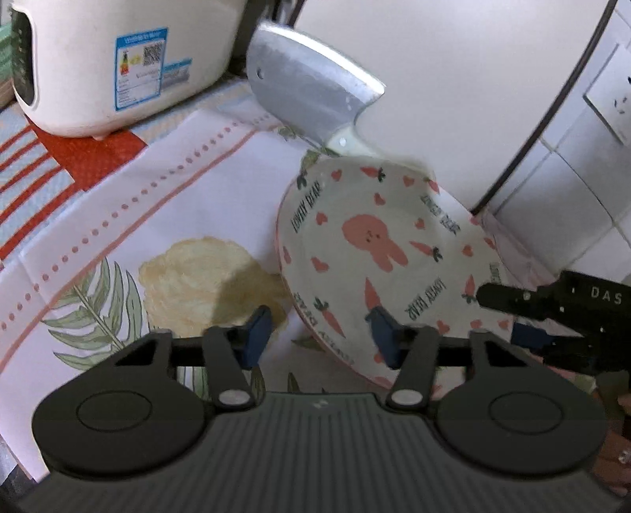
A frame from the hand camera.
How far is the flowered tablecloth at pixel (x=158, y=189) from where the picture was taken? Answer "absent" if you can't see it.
approx. 19.0 cm

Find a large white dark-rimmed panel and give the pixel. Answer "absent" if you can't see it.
(x=453, y=78)

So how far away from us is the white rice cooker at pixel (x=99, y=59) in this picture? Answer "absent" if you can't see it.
approx. 13.2 cm

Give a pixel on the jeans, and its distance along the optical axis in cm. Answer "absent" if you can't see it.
absent

